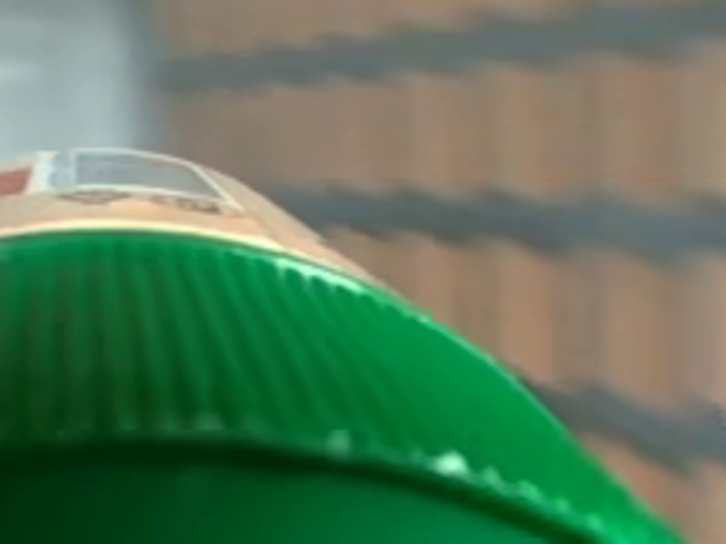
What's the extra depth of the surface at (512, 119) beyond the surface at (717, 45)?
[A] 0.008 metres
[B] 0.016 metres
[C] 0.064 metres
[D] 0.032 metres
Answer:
[D] 0.032 metres
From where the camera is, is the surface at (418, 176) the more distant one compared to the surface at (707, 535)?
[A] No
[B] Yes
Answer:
[B] Yes
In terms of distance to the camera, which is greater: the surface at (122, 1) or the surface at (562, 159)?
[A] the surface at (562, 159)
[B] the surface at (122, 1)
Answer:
[B] the surface at (122, 1)
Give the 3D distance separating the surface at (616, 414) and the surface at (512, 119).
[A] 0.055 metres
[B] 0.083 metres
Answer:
[A] 0.055 metres
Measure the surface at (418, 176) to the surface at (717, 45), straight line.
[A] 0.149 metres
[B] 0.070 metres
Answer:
[B] 0.070 metres
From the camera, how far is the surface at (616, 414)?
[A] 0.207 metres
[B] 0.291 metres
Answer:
[A] 0.207 metres
